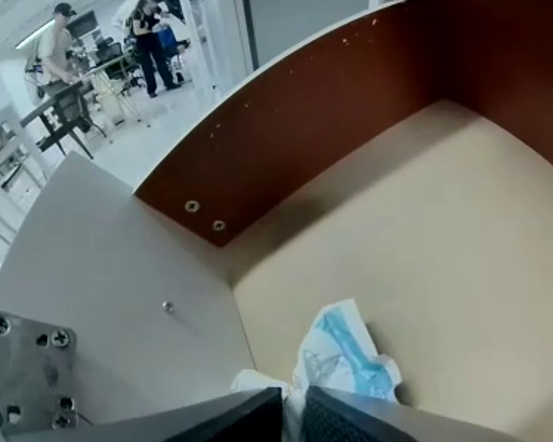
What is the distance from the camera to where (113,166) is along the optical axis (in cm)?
159.7

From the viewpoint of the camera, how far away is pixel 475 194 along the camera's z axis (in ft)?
0.408

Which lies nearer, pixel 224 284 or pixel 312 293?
pixel 312 293

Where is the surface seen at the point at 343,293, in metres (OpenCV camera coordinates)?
(0.045, 0.047, 0.139)

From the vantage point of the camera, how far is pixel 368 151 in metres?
0.193

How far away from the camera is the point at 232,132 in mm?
162

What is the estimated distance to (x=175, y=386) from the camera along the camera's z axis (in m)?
0.091

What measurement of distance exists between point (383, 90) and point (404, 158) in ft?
0.194

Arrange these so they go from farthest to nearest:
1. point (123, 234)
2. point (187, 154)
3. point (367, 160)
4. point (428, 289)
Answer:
1. point (367, 160)
2. point (187, 154)
3. point (123, 234)
4. point (428, 289)

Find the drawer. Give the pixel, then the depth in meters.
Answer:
(318, 87), 0.157 meters

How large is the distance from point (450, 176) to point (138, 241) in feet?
0.740

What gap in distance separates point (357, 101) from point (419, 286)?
148mm

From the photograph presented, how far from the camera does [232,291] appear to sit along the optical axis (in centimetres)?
19.2

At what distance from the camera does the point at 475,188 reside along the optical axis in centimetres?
12.6

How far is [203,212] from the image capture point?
0.642ft

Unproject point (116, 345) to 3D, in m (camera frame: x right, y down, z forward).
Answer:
(-0.078, 0.054, 0.084)

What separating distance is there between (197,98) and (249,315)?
2568mm

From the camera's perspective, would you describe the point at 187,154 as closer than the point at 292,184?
Yes
